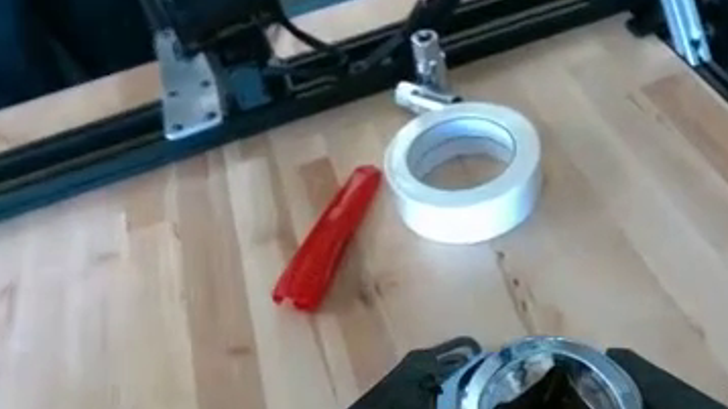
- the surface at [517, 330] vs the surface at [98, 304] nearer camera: the surface at [517, 330]
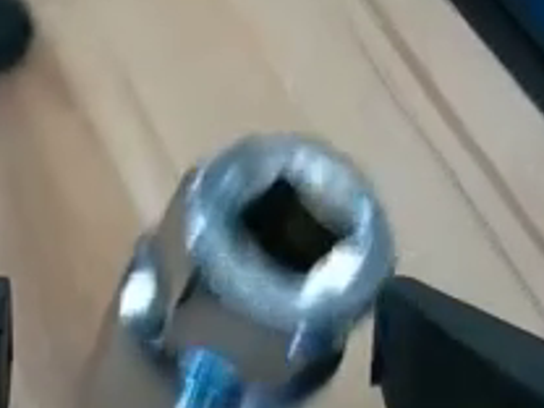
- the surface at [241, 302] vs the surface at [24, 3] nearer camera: the surface at [241, 302]
